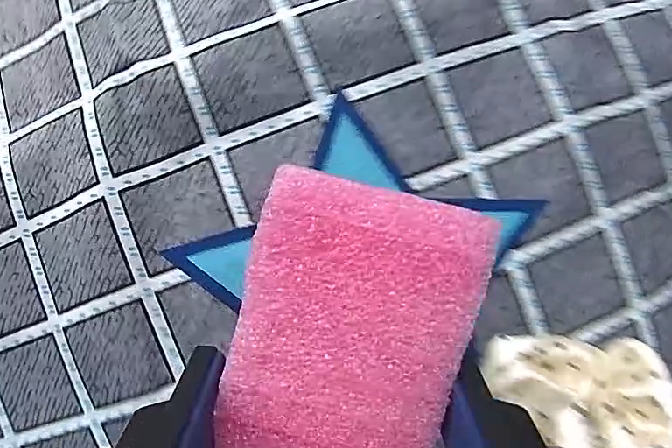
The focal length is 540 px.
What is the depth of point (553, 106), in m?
0.183
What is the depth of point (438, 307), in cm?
9.9
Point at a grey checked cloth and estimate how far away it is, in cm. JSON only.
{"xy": [52, 55], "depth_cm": 18.8}
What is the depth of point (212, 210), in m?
0.182
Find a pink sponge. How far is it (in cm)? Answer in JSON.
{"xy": [364, 284], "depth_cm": 10.0}
